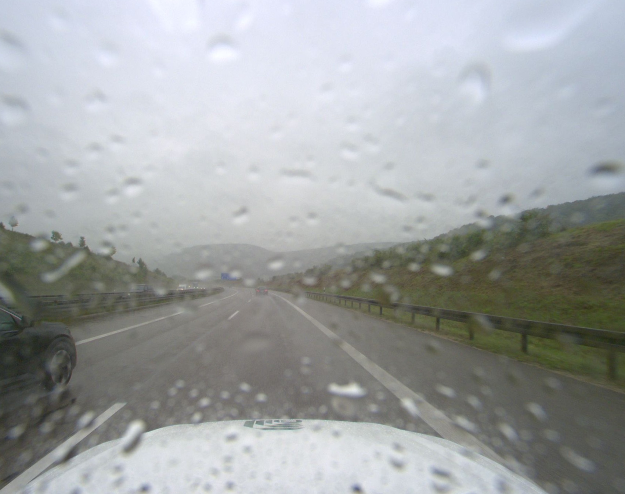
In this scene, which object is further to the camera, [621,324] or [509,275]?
[509,275]

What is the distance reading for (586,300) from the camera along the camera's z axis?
12.1m

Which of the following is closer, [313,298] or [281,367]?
[281,367]

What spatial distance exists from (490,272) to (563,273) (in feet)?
17.0

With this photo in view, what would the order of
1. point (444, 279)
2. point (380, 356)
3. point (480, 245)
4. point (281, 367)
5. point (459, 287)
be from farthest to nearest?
point (480, 245), point (444, 279), point (459, 287), point (380, 356), point (281, 367)

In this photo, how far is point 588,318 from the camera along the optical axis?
11.0 meters

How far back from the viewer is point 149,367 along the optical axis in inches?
250

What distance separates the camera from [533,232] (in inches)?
853

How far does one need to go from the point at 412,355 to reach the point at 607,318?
6.56m

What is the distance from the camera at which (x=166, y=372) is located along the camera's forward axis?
19.1 feet

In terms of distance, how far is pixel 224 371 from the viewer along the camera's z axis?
19.8 feet

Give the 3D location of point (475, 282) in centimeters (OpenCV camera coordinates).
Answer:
(832, 192, 1973)

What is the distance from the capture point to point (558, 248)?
1774 cm

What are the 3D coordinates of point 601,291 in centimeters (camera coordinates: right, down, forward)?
(888, 144, 1228)

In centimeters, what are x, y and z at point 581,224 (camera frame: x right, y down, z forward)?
(1281, -94, 1927)

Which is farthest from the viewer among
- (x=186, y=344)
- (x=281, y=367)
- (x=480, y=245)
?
(x=480, y=245)

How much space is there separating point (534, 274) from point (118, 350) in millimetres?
16193

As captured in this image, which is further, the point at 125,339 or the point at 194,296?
the point at 194,296

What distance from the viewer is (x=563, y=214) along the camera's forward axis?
21.1 metres

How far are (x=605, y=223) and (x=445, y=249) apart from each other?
38.4 feet

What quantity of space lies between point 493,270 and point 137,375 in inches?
748

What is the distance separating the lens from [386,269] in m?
41.8

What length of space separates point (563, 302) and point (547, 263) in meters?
4.30
